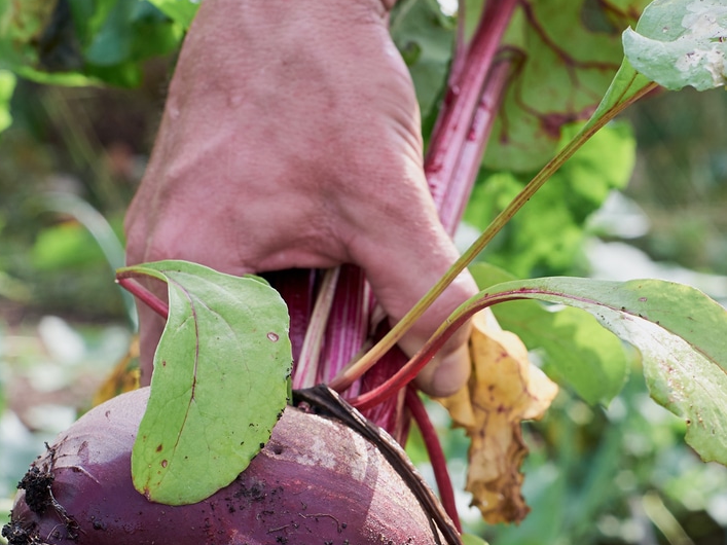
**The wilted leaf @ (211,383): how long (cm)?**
6.3 centimeters

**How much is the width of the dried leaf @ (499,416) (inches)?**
1.2 inches

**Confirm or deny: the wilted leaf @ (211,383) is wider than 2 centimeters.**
yep

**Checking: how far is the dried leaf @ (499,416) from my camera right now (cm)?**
51.0 centimeters

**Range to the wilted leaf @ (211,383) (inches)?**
15.5 inches

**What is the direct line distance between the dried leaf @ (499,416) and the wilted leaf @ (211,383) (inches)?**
6.0 inches

